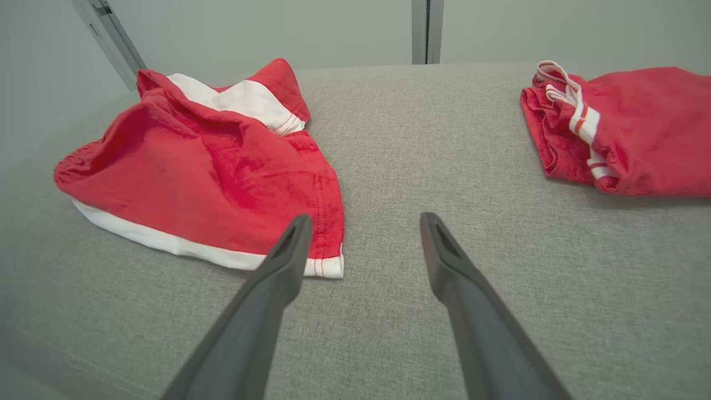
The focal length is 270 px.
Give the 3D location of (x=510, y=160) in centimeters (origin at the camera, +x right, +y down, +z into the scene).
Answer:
(13.0, -3.2, 22.8)

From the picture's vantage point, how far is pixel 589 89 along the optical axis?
10.18 inches

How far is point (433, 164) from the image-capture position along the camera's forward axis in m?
0.237

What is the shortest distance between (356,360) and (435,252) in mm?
104

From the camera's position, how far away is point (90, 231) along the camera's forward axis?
25.5cm

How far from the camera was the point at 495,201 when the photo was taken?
0.664ft

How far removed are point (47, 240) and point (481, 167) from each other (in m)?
0.422

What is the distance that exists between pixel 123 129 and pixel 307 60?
676mm

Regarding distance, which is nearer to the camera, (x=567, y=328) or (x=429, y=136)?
(x=567, y=328)

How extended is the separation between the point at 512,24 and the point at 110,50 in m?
1.176

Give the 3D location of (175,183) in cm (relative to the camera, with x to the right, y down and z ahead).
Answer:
(-14.5, -1.2, 22.1)

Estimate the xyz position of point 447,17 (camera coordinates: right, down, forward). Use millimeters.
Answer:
(227, -440, 656)

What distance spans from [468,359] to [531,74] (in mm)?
395

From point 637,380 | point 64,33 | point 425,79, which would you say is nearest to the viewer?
point 637,380

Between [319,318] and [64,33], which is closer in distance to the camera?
[319,318]

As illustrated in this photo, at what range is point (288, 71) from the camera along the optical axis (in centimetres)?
28.5

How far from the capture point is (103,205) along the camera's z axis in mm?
247

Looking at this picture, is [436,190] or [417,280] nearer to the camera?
[417,280]

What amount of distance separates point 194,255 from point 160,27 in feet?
3.351

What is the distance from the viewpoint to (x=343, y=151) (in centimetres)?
26.5

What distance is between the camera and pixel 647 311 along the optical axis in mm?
142

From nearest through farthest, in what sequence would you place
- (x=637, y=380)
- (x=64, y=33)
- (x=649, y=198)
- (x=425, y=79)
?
(x=637, y=380)
(x=649, y=198)
(x=425, y=79)
(x=64, y=33)

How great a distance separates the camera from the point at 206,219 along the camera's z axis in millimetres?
195
